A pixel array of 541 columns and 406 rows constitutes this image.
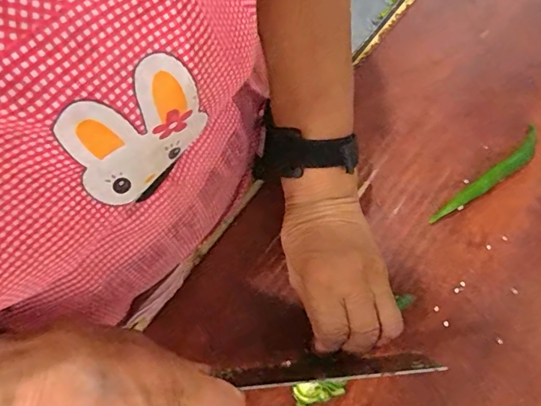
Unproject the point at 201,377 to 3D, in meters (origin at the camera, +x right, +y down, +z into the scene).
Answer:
(-0.036, 0.095, 0.249)

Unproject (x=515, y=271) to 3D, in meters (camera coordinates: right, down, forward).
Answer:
(0.203, 0.056, 0.354)

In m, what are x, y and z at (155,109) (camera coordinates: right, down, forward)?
(-0.046, -0.039, 0.187)

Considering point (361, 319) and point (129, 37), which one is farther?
point (361, 319)

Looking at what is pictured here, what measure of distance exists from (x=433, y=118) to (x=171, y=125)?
0.940 ft

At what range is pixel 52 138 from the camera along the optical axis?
17.2cm

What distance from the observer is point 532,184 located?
1.219 ft

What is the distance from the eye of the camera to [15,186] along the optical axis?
18.1 cm

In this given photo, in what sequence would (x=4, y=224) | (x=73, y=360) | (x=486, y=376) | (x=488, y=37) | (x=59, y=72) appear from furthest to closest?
(x=488, y=37) → (x=486, y=376) → (x=73, y=360) → (x=4, y=224) → (x=59, y=72)

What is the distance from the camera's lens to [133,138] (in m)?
0.190

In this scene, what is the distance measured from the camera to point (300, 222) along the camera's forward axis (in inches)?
12.67

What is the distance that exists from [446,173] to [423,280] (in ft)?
0.326

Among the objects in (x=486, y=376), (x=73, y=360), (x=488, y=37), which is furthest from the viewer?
(x=488, y=37)

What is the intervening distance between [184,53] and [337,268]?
0.555 feet

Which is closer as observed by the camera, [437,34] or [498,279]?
[498,279]

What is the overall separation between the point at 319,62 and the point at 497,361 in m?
0.261

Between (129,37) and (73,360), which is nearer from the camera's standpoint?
(129,37)

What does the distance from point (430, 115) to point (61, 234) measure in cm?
32.8

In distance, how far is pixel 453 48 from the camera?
42.7 centimetres

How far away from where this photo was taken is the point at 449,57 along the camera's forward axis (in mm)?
426

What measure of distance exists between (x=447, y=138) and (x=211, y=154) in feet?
0.739

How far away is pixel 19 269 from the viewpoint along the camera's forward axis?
20.1cm

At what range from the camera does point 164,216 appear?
0.288 m
